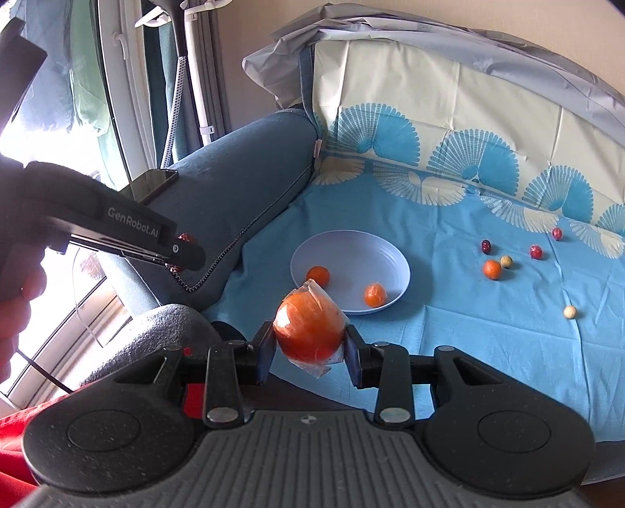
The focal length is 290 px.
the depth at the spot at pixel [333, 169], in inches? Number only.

31.4

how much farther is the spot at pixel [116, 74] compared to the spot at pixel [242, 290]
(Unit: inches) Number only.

11.9

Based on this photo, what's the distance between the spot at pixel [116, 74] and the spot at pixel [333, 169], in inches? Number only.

36.1

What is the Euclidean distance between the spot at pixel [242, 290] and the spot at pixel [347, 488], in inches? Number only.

16.8

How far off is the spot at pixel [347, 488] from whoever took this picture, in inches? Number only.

1.5

